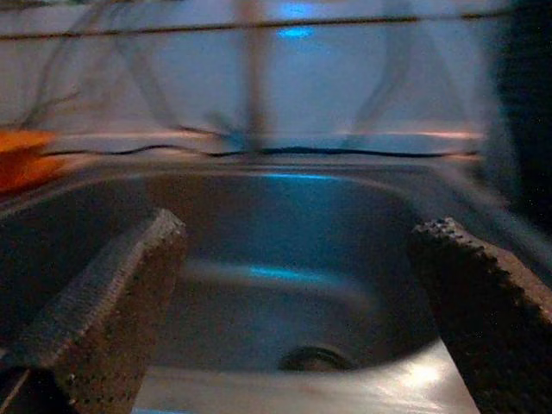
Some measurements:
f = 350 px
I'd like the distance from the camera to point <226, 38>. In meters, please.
about 0.453 m

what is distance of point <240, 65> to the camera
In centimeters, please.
about 46.2 cm

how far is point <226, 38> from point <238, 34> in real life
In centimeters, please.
about 1.8 cm

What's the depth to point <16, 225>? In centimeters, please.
about 35.4 cm

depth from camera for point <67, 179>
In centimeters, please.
about 43.4 cm

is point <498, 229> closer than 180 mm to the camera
no

